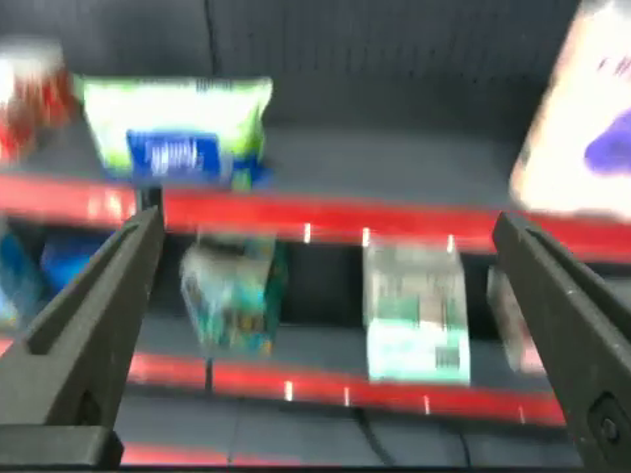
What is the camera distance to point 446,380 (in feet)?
2.390

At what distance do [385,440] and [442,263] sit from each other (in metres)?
0.480

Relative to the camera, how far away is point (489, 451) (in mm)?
1003

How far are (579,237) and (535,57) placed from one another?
12.37 inches

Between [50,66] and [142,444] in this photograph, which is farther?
[142,444]

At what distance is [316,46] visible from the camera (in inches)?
25.05

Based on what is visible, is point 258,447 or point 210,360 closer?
point 210,360

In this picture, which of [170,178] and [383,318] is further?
[383,318]

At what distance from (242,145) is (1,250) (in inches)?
20.58

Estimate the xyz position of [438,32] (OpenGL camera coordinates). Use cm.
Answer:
(17.3, 28.8, -61.9)

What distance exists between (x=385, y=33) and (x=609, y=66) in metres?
0.325

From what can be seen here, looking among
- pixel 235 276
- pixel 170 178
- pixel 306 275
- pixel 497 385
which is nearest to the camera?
pixel 170 178

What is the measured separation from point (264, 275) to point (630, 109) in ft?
1.522

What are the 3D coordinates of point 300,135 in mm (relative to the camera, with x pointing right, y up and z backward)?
(-20, 128, -555)

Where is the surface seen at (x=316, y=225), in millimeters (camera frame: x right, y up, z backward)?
(1, 12, -476)

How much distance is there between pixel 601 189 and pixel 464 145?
0.535 ft

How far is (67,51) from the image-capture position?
2.153ft

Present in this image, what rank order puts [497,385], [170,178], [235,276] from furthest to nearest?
[497,385], [235,276], [170,178]

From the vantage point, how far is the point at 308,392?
727 millimetres

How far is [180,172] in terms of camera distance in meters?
0.451

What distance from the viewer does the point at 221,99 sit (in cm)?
41.5

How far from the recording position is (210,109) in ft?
1.360

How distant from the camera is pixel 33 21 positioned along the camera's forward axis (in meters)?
0.633
